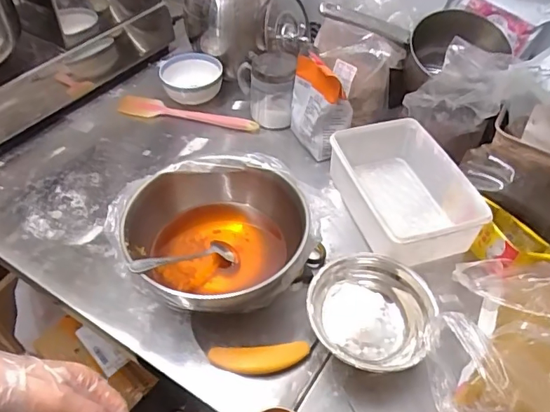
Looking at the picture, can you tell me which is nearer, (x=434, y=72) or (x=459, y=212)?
(x=459, y=212)

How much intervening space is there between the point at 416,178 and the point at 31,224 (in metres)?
0.56

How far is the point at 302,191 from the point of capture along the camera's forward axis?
62.9cm

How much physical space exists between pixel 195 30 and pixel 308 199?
1.336ft

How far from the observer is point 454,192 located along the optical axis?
66.5 centimetres

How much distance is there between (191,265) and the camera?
0.62 meters

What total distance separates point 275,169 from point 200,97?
0.28 m

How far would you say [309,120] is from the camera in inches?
29.43

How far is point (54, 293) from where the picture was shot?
0.61 m

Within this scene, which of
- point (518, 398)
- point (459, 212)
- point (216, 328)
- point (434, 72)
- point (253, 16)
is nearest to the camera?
point (518, 398)

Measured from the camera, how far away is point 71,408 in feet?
1.16

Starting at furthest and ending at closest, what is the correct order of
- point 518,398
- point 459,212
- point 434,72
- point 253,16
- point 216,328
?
point 253,16 > point 434,72 > point 459,212 > point 216,328 > point 518,398

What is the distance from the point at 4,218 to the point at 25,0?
352 mm

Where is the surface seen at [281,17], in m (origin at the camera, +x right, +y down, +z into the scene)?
(0.011, -0.320, 0.827)

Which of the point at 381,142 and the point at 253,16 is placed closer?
the point at 381,142

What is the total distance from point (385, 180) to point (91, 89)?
566 millimetres

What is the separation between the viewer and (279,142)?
2.698 feet

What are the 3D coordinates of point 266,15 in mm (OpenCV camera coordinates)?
(-15, -317, 809)

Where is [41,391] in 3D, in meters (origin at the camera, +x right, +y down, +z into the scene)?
(-0.166, 0.132, 0.346)

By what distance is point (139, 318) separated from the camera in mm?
590

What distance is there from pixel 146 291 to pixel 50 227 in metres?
0.18

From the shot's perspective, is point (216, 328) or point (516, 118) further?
point (516, 118)

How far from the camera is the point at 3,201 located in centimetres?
70.3
